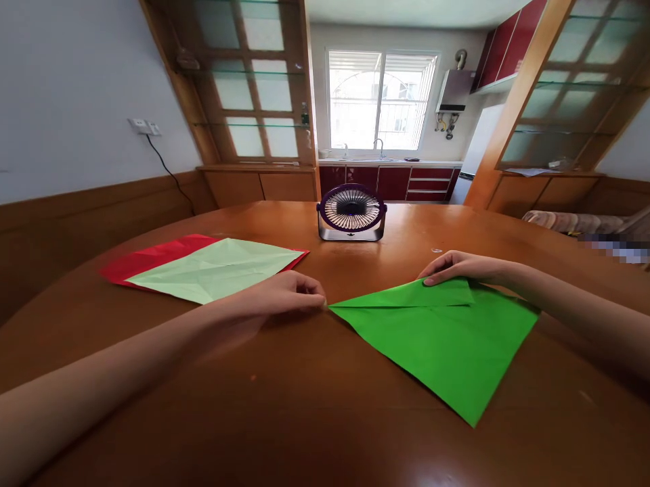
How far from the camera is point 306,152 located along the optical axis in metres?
1.81

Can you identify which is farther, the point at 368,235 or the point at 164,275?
the point at 368,235

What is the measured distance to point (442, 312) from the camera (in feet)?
0.92

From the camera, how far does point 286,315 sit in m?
0.33

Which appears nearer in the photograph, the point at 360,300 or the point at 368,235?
the point at 360,300

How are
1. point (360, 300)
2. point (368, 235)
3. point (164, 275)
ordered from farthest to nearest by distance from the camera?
point (368, 235) > point (164, 275) > point (360, 300)

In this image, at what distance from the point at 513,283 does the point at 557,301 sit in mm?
50

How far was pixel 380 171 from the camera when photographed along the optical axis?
2.82m

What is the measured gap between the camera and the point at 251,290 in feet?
0.82

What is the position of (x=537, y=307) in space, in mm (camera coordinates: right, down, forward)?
(288, 116, 256)

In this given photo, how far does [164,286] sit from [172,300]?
0.162 feet

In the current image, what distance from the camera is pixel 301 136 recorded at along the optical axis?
1747mm

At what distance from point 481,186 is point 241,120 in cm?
206.1

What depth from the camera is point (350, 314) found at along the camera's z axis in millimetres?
295

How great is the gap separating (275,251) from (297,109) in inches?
67.39

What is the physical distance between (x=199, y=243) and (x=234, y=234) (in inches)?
3.61

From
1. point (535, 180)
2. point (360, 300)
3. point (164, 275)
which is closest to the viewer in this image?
point (360, 300)

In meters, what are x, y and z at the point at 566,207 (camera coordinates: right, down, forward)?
(1.927, -0.385, 1.487)

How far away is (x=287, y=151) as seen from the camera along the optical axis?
6.547 ft

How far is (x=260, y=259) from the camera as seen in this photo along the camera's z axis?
1.527ft

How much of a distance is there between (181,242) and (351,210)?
15.74 inches

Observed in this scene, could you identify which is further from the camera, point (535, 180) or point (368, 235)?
point (535, 180)

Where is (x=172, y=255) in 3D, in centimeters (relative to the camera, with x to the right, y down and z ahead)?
(-30.8, 3.3, 49.0)
